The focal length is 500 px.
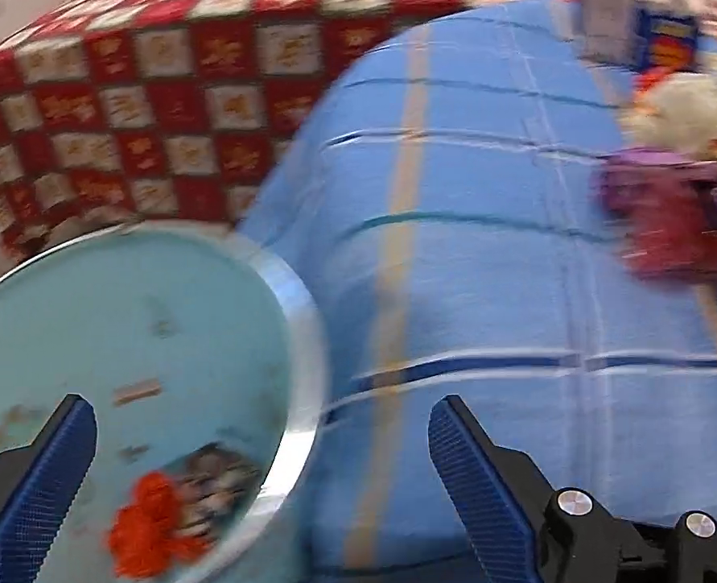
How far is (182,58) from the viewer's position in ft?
2.197

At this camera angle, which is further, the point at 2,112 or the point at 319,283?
the point at 2,112

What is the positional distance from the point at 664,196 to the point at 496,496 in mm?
185

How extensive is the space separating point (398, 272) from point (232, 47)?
60.1 centimetres

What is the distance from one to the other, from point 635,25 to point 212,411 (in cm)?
51.0

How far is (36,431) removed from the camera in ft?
0.908

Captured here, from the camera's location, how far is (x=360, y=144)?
0.284 m

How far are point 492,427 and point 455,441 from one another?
68 mm

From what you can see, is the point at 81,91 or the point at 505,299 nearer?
the point at 505,299

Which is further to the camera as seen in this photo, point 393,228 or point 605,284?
point 393,228

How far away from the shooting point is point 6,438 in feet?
0.819

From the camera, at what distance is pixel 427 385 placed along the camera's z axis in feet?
0.602

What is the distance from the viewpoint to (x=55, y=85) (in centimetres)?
70.6

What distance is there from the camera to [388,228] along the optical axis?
230mm

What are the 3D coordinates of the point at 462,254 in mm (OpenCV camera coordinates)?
(46, -16, 214)

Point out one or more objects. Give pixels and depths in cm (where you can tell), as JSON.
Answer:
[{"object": "light blue trash bin", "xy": [20, 379], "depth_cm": 26.1}, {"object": "red checked quilt", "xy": [261, 17], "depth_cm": 61.9}, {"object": "blue-clothed table", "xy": [543, 387], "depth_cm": 16.9}, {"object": "red scrap", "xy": [145, 528]}, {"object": "printed wrapper", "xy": [213, 476]}]

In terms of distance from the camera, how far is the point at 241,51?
662 millimetres

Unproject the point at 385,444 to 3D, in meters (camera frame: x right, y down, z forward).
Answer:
(0.012, 0.059, 0.186)
